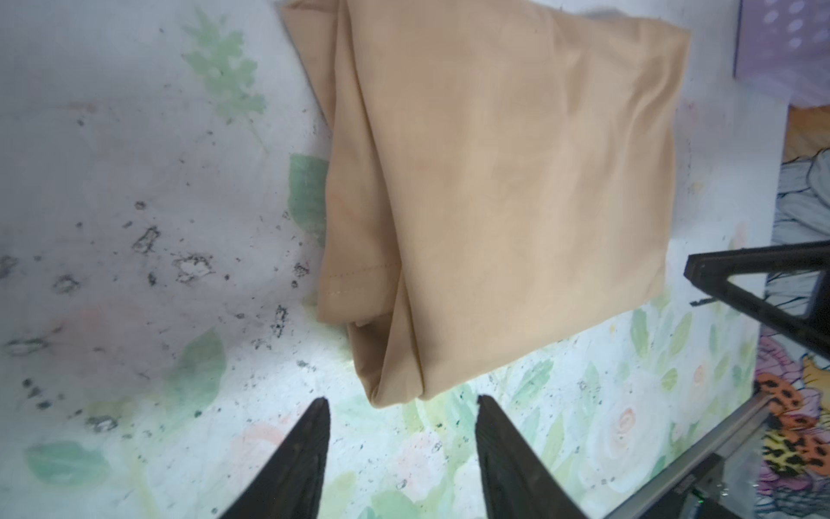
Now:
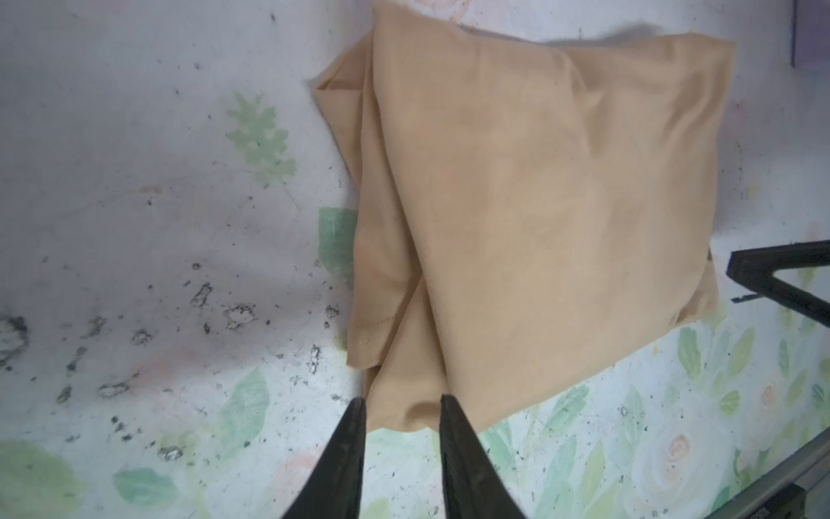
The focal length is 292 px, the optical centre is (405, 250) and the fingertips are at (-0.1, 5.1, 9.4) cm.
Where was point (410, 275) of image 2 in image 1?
[382, 218]
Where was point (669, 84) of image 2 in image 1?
[634, 63]
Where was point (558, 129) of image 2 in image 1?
[537, 77]
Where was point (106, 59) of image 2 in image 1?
out of view
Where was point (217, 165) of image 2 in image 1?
[170, 89]
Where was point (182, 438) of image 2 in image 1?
[117, 406]
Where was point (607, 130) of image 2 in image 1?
[582, 91]
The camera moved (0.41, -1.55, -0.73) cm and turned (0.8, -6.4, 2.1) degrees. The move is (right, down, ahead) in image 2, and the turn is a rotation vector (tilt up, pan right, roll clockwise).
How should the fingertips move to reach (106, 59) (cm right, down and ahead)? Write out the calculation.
Match in image 1: out of view, so can't triangulate
Estimated depth: about 10.2 cm
Right of the camera: about -10.5 cm
Down from the camera: about -6.3 cm
Offset = (right, down, depth) - fingertips = (-10.5, -6.3, 10.2) - (-0.1, 5.1, 9.4) = (-10.4, -11.4, 0.8) cm
Would closing now pinch that exact spot? no
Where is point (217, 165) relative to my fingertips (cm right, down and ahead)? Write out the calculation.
Match in image 1: (170, 89)
Lens distortion: small
With the camera's turn undone = (170, 89) rotated by (-0.8, 6.4, -2.1) degrees = (216, 114)
Disparity in y = 114 - 165 = -51 px
Pixels from centre = 114 - 250 = -136 px
Depth = (focal length * move down - pixels from centre * move ahead) / disparity = (292 * (-1.55) - (-136) * (-0.73)) / (-51) = (-452.6 - 99.28) / (-51) = -551.88 / (-51) = 10.8 cm
Right of the camera: about -6.9 cm
Down from the camera: about -2.9 cm
Offset = (right, down, depth) - fingertips = (-6.9, -2.9, 10.8) - (-0.1, 5.1, 9.4) = (-6.8, -8.0, 1.4) cm
Would closing now pinch that exact spot? no
